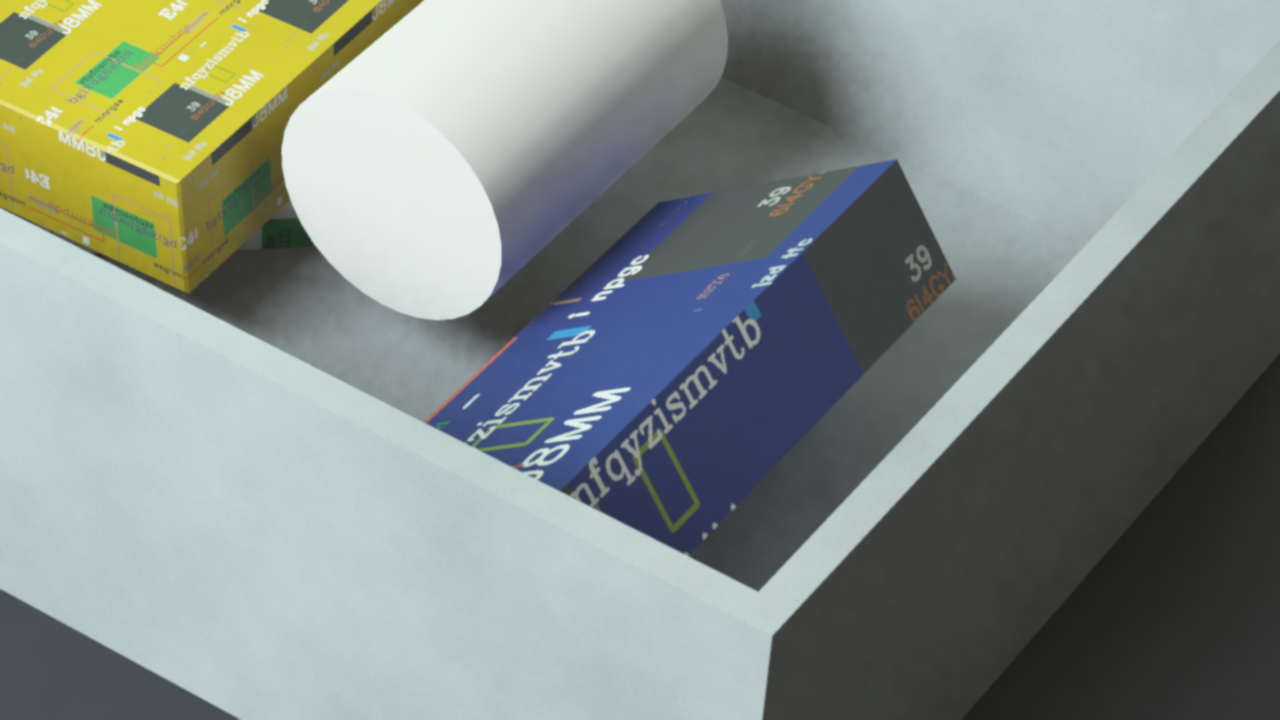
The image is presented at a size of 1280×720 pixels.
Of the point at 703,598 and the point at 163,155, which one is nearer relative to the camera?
the point at 703,598

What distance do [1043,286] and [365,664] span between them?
0.897 ft

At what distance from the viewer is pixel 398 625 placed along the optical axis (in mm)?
1144

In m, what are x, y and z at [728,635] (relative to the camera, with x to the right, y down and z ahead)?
(0.020, 0.062, 1.077)

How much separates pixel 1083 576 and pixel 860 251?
10.7cm

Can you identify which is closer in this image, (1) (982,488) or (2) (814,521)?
(1) (982,488)

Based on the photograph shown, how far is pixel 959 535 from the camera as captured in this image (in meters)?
1.154

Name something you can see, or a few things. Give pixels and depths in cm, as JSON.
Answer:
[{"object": "mug", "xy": [488, 136], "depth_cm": 123.6}]

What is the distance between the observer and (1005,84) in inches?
52.79

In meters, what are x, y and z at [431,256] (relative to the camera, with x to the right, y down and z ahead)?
(-0.055, -0.027, 1.257)

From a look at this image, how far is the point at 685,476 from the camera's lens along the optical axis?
1.181 m

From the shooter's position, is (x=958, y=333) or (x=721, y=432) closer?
(x=721, y=432)

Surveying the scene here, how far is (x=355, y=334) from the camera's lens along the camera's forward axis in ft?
4.293

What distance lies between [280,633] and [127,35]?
0.666ft

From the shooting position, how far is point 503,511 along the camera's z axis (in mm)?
1098

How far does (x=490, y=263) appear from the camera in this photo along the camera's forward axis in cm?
124.5

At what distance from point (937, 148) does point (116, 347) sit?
0.312 metres

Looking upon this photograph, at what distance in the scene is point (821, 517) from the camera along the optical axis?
4.156 ft
